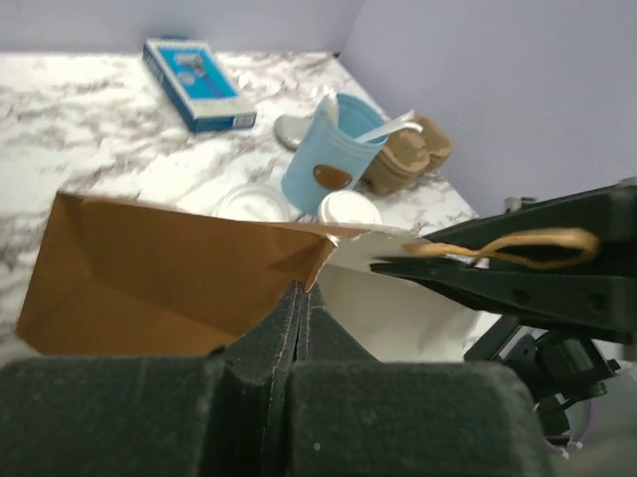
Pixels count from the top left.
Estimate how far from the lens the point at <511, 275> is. 19.0 cm
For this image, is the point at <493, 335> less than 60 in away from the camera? yes
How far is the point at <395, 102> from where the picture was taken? 92.5 cm
